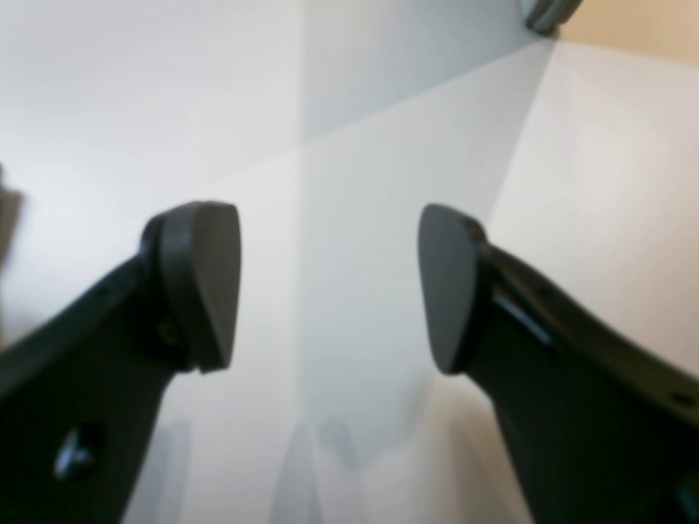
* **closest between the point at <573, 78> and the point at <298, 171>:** the point at <298, 171>
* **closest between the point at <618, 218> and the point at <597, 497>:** the point at <597, 497>
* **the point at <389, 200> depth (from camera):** 0.235 m
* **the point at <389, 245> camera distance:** 0.227 m
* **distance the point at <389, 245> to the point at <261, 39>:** 0.160 m
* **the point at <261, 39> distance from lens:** 0.256 m
